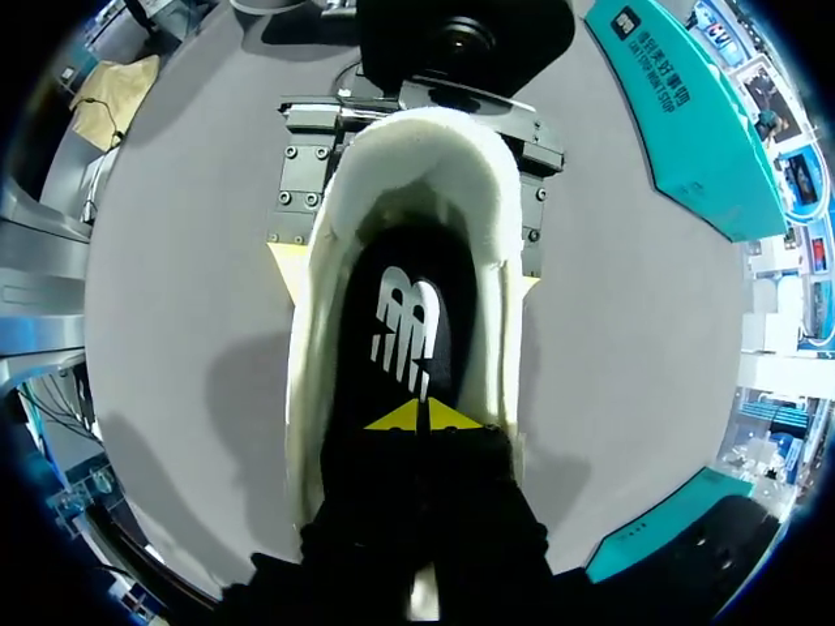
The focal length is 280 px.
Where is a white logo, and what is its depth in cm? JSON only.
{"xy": [407, 307], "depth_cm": 12.3}
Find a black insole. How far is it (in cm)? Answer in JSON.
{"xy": [412, 279], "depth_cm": 12.3}
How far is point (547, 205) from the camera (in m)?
0.178
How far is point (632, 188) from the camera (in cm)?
19.2
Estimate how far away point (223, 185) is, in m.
0.149
